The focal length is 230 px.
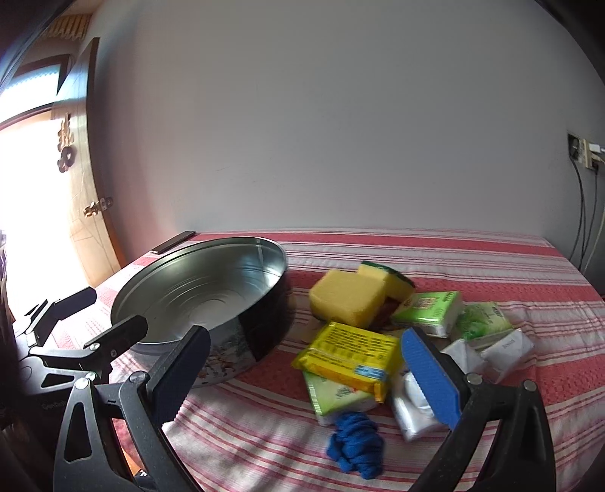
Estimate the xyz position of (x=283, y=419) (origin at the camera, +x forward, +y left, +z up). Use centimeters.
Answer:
(14.5, 1.6, -12.1)

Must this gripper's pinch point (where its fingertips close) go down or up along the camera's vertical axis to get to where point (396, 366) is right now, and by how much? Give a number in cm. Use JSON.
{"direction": "down", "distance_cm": 4.0}

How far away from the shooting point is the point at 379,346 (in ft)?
0.498

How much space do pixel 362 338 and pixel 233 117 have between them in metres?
0.541

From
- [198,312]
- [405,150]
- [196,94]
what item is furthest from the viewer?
[196,94]

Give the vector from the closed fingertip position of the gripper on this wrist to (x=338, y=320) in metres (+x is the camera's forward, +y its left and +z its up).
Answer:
(0.070, -0.029, -0.017)

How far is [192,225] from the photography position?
0.652 metres

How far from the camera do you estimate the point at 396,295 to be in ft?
0.696

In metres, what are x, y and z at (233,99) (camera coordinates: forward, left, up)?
(0.436, 0.170, 0.382)

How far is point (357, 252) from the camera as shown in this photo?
1.274 ft

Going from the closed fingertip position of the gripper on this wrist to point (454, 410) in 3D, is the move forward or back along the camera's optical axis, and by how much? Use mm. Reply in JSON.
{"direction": "back", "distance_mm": 76}

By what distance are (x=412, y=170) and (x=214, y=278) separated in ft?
1.381

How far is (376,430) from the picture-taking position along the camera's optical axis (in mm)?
115

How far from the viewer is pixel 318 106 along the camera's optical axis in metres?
0.399

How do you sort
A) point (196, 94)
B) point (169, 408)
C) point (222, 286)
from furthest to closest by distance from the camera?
1. point (196, 94)
2. point (222, 286)
3. point (169, 408)

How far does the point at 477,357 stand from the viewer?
12.9cm

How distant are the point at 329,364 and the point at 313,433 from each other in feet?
0.182

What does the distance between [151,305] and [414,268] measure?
389 millimetres

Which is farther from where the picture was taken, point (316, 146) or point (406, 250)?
point (316, 146)

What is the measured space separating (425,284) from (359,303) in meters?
0.140

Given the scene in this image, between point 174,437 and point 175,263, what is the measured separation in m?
0.264

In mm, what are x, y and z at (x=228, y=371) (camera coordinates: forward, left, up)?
(180, 67, -99)

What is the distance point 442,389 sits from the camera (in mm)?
64

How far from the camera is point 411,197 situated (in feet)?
1.416

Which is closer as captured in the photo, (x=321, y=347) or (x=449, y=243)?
(x=321, y=347)

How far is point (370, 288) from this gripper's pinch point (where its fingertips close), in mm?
89

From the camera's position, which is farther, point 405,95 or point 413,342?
point 405,95
